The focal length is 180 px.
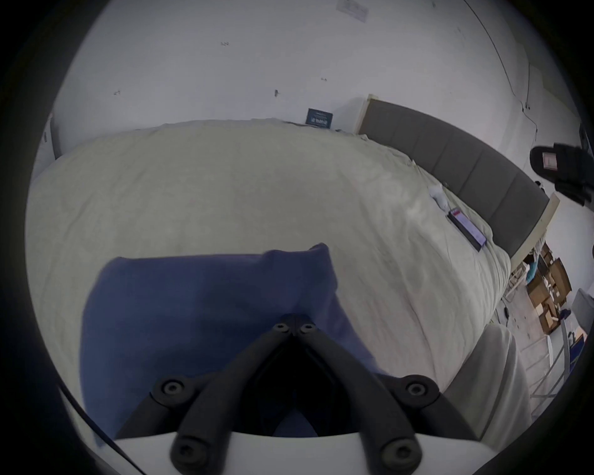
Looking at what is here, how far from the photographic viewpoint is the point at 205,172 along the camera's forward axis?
0.27m

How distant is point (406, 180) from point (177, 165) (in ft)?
1.83

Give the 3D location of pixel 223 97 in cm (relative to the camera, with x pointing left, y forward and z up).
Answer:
(40.9, 72.8, 77.9)

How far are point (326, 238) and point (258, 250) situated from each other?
0.266 feet

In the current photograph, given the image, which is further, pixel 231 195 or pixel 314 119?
pixel 314 119

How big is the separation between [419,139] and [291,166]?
68.6cm

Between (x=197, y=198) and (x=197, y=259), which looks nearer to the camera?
(x=197, y=259)

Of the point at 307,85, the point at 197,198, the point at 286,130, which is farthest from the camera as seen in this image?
the point at 307,85

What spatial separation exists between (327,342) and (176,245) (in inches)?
6.66

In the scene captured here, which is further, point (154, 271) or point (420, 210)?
point (420, 210)

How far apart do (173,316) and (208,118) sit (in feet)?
3.55

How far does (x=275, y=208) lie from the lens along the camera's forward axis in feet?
0.75

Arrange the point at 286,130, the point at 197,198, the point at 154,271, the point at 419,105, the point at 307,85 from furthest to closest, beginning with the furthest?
the point at 419,105 > the point at 307,85 > the point at 286,130 > the point at 197,198 > the point at 154,271

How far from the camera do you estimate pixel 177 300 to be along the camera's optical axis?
11.0 centimetres

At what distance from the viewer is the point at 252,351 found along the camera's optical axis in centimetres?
6.8

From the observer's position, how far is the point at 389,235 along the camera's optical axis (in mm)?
244

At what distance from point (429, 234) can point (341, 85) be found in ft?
3.76

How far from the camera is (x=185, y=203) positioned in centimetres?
20.4

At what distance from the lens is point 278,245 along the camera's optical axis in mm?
187

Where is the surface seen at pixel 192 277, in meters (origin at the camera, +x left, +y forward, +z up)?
(0.082, 0.121, -0.031)

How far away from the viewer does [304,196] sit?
0.26 metres

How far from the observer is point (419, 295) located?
0.18 meters

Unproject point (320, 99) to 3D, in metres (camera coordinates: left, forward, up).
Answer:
(-0.150, 0.905, 0.880)
